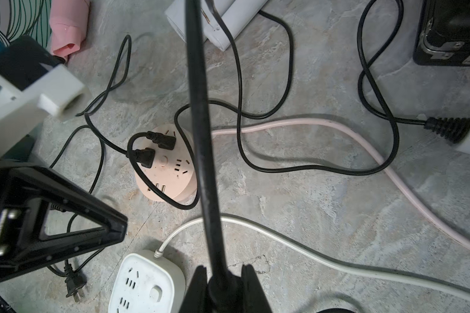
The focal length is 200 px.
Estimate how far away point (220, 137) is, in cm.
30.1
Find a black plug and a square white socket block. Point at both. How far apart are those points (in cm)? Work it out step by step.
Black plug: at (163, 140), depth: about 28.2 cm
Square white socket block: at (147, 296), depth: about 26.2 cm
Offset in the image plane: about 19.2 cm
Depth offset = 28.2 - 26.2 = 2.0 cm
Total distance = sqrt(offset in the image plane^2 + depth offset^2) = sqrt(19.2^2 + 2.0^2) = 19.3 cm
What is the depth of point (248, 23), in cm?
31.8
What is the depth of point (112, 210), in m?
0.16
